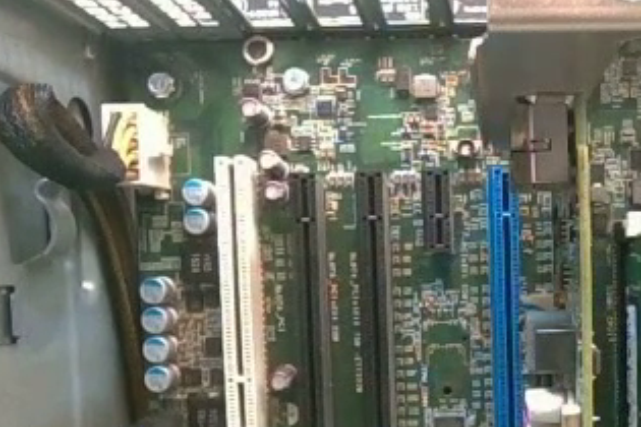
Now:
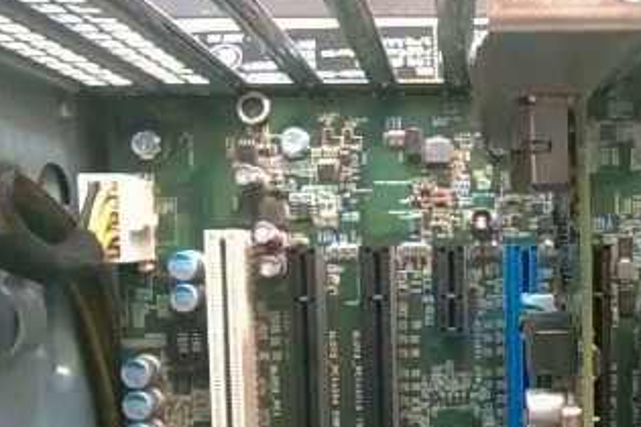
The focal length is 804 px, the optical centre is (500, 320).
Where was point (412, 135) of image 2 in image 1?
[401, 72]
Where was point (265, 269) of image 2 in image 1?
[270, 192]
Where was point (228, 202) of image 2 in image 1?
[236, 136]
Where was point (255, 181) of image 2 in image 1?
[260, 114]
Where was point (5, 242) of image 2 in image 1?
[42, 147]
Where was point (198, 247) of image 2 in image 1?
[209, 175]
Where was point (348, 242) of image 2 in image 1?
[345, 171]
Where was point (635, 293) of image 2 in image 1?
[607, 215]
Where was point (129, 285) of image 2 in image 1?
[146, 213]
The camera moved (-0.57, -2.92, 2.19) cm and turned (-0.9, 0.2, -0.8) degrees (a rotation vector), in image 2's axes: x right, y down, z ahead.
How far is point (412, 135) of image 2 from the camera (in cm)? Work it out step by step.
Same point in image 1: (401, 72)
Lens distortion: small
Without the rotation = (401, 72) rotated by (0.9, -0.2, 0.8) degrees = (401, 57)
Disparity in y = 57 - 135 = -78 px
Pixels from centre = 57 - 320 = -263 px
Depth = (focal length * move down - pixels from centre * move ahead) / disparity = (804 * (-2.92) - (-263) * 2.19) / (-78) = (-2347.68 - (-575.97)) / (-78) = -1771.71 / (-78) = 22.7 cm
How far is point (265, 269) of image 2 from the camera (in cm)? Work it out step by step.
Same point in image 1: (270, 192)
Lens distortion: small
Without the rotation = (270, 192) rotated by (0.9, -0.2, 0.8) degrees = (268, 176)
Disparity in y = 176 - 269 = -93 px
Pixels from centre = 176 - 320 = -144 px
Depth = (focal length * move down - pixels from centre * move ahead) / disparity = (804 * (-2.92) - (-144) * 2.19) / (-93) = (-2347.68 - (-315.36)) / (-93) = -2032.32 / (-93) = 21.9 cm
